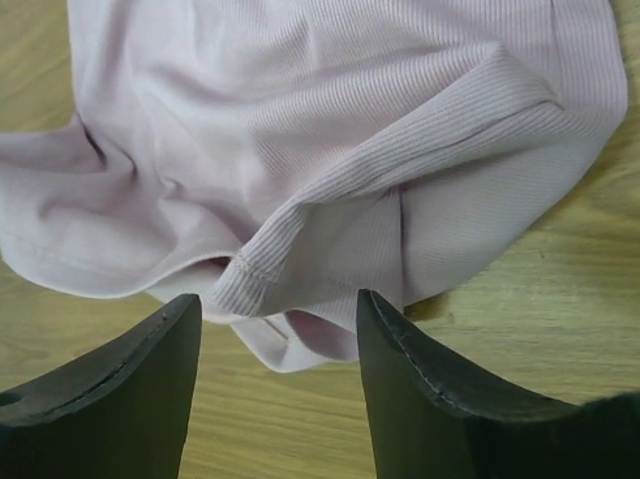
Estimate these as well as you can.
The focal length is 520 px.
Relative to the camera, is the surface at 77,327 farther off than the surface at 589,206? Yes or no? yes
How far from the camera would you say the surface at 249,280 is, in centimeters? 16.6 centimetres
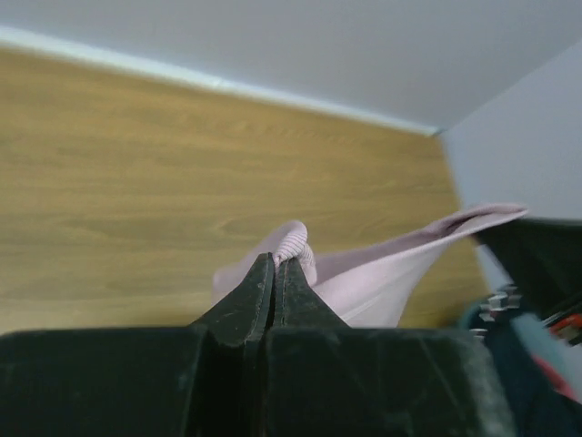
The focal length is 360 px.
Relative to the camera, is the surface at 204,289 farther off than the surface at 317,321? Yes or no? yes
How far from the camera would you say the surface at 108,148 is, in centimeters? 45.9 centimetres
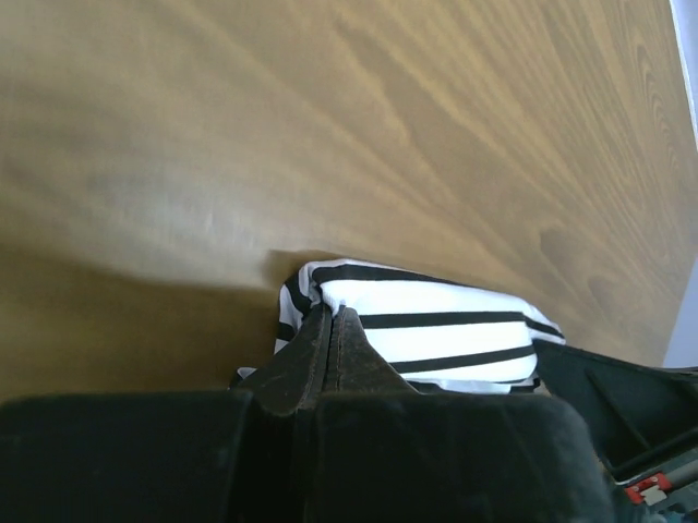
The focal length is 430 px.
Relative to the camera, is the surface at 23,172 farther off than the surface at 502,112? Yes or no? no
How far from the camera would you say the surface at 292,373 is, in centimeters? 8.7 centimetres
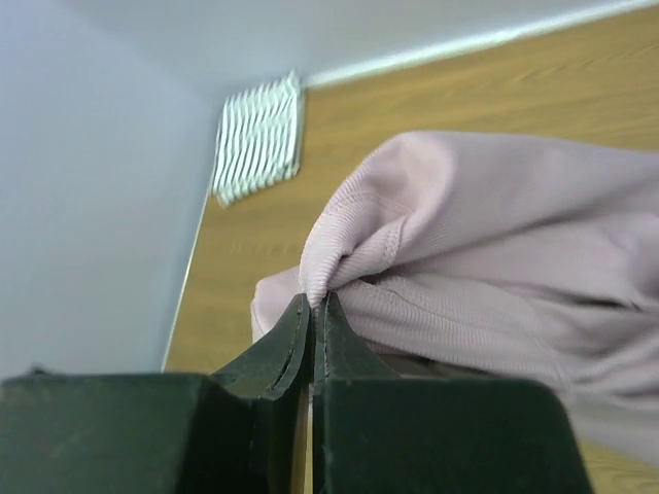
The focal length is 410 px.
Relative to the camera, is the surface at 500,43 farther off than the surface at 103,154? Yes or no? no
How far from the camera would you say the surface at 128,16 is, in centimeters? 70.1 centimetres
